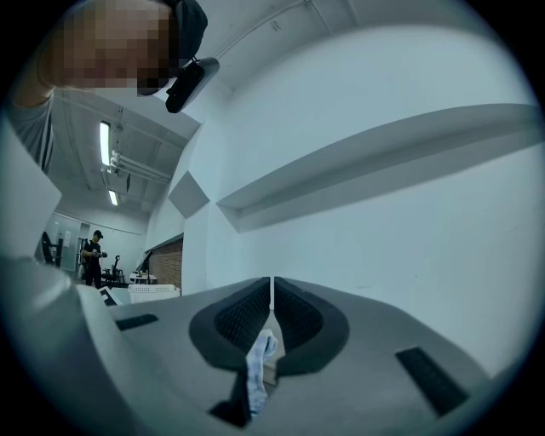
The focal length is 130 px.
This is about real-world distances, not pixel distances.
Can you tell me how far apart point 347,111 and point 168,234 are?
188.5 centimetres

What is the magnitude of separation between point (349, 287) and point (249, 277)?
0.450 m

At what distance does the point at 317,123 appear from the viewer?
0.371 meters

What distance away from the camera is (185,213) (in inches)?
30.61

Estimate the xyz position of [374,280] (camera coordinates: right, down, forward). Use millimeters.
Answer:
(318, 199, 314)

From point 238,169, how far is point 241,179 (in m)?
0.074

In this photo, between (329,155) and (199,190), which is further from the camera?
(199,190)

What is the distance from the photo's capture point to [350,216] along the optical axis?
40.2cm

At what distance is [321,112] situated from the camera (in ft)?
1.216

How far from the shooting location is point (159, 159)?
2.018 meters

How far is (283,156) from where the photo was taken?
0.425 meters

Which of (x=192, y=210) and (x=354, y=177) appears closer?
(x=354, y=177)

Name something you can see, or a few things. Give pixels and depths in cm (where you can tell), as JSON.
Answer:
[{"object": "wall shelf", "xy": [383, 153], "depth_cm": 35.1}, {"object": "person", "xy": [91, 253]}]

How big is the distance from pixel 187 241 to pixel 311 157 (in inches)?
31.77

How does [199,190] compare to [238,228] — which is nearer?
[199,190]

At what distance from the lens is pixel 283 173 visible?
18.00 inches

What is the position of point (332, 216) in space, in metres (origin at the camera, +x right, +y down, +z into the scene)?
(0.219, 0.000, 0.439)

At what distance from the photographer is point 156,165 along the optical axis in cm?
212.0
